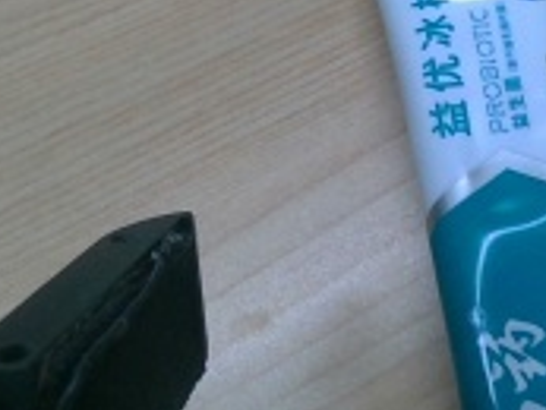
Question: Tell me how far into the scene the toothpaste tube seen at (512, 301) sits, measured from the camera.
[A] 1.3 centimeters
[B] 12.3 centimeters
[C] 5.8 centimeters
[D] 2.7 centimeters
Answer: [B] 12.3 centimeters

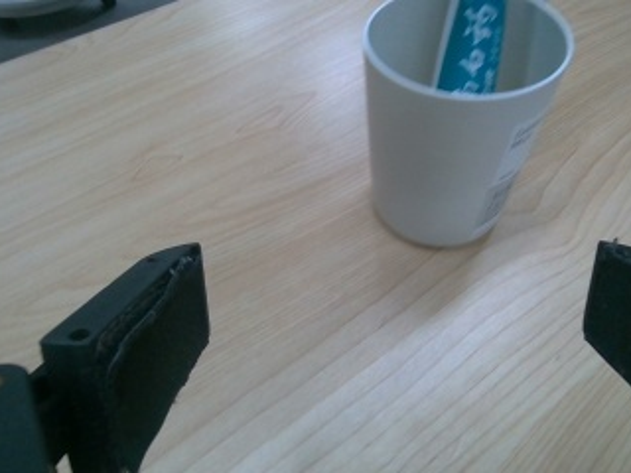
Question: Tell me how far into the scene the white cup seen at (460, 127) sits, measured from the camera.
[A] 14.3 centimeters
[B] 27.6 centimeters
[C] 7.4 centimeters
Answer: [A] 14.3 centimeters

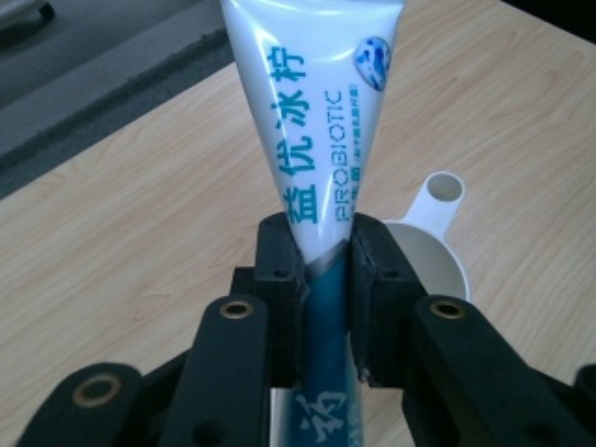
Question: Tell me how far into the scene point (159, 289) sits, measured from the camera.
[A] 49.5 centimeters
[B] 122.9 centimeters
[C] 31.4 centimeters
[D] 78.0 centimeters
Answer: [C] 31.4 centimeters

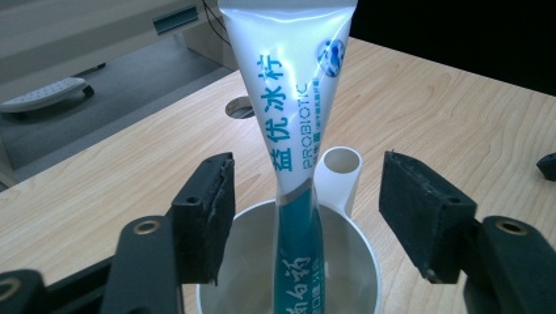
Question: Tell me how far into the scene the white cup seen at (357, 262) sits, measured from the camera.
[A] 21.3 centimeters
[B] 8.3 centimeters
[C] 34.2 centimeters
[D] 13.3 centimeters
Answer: [D] 13.3 centimeters

